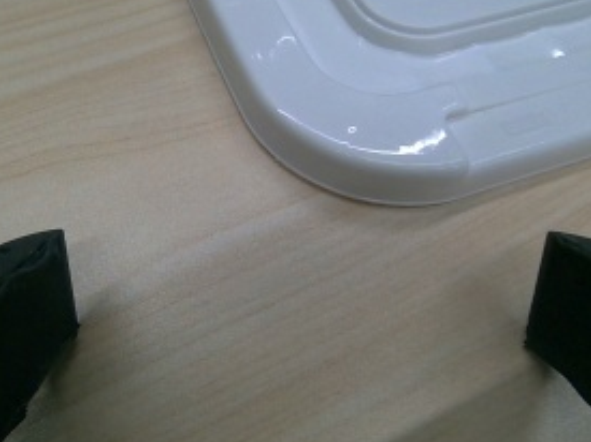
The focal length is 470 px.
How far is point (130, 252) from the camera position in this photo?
4.02 inches

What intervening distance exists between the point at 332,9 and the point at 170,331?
0.094m

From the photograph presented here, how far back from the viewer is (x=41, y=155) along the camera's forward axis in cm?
11.2

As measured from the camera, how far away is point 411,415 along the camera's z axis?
3.60 inches

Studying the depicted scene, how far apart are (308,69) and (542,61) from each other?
61 millimetres

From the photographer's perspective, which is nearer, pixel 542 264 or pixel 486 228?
pixel 542 264

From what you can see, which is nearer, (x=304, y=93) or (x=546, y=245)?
(x=546, y=245)

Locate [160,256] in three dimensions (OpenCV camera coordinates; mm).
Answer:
(-30, 8, 102)

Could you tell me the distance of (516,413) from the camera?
0.093 m

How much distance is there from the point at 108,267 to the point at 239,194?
3.4 centimetres

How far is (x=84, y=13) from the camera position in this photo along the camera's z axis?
13.5cm

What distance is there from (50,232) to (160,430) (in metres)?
0.042

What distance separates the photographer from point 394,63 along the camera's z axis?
0.123 m

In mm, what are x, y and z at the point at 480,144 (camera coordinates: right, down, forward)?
(41, -17, 108)

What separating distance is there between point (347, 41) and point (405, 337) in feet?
0.252

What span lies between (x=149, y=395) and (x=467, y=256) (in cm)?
7.4

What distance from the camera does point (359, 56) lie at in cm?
12.3

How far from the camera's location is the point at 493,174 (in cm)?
11.0

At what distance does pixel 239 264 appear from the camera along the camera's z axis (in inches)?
4.05

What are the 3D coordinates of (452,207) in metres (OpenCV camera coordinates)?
(0.037, -0.003, 0.113)

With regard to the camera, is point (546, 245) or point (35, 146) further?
point (35, 146)
